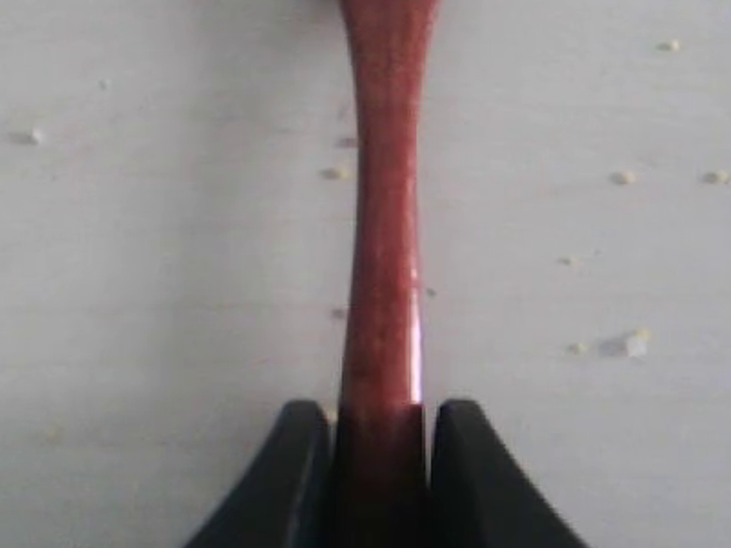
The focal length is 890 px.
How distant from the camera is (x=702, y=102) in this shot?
0.453ft

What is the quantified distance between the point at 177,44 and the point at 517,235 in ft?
0.191

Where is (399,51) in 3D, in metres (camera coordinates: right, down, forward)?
(0.005, -0.030, 0.120)

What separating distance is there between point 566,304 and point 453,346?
0.018 meters

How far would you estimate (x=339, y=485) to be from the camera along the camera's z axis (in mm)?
106

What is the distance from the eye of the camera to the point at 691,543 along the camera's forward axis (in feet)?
0.432

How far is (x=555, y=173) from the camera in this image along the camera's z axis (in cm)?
13.7

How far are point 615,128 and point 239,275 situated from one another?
6.2 cm

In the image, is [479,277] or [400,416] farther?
[479,277]

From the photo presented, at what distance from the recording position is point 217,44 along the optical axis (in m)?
0.132

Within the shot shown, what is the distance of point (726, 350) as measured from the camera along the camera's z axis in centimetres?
13.4

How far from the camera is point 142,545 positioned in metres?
0.125

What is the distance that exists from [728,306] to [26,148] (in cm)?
10.6

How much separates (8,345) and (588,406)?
0.084 m

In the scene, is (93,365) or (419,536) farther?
(93,365)

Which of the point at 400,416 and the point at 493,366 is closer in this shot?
the point at 400,416

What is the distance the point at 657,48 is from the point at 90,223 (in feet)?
0.296

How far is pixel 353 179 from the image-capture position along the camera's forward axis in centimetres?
13.1

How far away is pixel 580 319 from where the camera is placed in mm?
135

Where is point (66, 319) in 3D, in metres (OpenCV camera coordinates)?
(-0.042, 0.006, 0.128)

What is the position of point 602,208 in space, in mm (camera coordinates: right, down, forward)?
(36, -10, 137)
